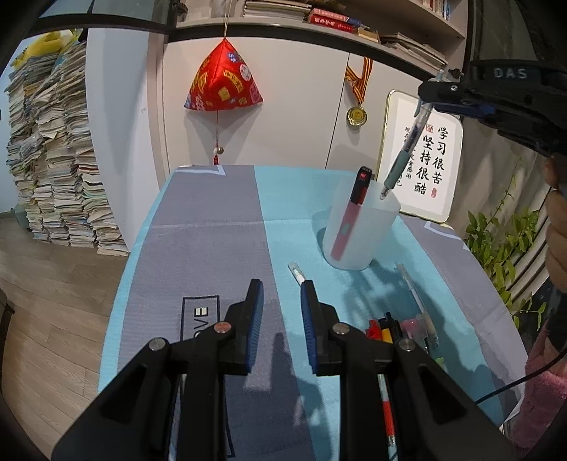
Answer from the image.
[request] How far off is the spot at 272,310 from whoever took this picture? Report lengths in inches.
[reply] Its depth is about 8.1 in.
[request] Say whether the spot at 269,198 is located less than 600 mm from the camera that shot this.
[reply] Yes
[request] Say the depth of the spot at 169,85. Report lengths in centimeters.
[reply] Looks like 43.8 cm.
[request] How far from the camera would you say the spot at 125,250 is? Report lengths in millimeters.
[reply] The depth is 809 mm.
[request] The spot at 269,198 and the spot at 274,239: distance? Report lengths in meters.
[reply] I get 0.097 m.
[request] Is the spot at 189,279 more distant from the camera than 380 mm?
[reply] No
